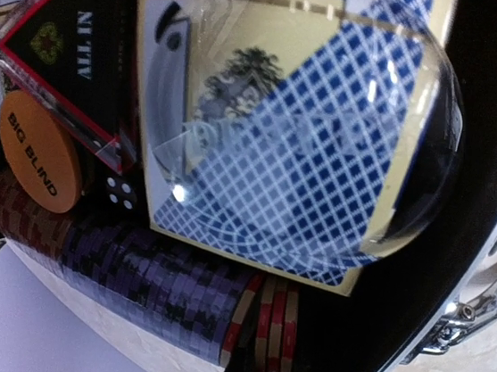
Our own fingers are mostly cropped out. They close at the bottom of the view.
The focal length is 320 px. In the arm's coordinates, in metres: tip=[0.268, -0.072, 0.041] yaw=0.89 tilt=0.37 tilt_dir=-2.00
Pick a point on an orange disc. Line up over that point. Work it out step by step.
Orange disc: pixel (41, 157)
Going straight down, the gripper lands at: (273, 359)
Gap right in the picture ~ -0.083 m
Gap up in the picture ~ 0.063 m
Picture right, in the arm's axes = (cos(yaw), sin(yaw)) = (cos(0.89), sin(0.89)) = (0.629, 0.777)
Picture up, in the arm's axes = (-sin(yaw), cos(yaw)) = (-0.777, 0.629)
Move = gap right * picture right + gap up * picture up = -0.083 * (0.629, 0.777) + 0.063 * (-0.777, 0.629) = (-0.101, -0.025) m
New position = tip + move = (0.268, -0.072) + (-0.101, -0.025) = (0.167, -0.097) m
Length of the move = sqrt((-0.101)**2 + (-0.025)**2) = 0.104 m
Lined up before moving (within 0.02 m)? 0.104 >= 0.02, so no
